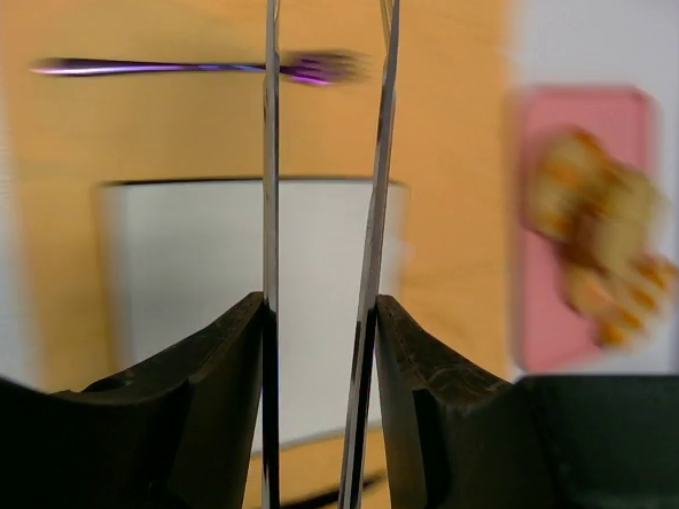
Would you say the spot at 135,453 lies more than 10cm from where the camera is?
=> no
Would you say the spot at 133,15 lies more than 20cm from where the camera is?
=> yes
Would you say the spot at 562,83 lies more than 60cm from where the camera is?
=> no
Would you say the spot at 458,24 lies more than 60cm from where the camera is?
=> no
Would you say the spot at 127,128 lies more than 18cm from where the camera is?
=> yes
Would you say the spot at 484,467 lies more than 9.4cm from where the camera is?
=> no
